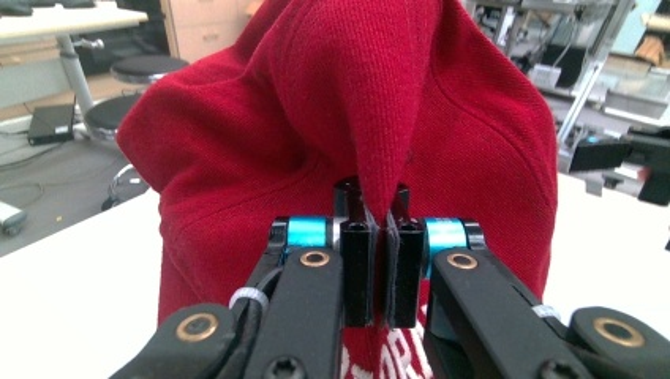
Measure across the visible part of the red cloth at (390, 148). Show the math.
Real size ≈ 17.1 cm
Endpoints: (135, 164), (554, 138)
Apparent size = √((554 − 135)² + (164 − 138)²) = 420 px
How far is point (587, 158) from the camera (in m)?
0.258
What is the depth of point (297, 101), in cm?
10.9
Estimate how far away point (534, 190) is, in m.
0.116
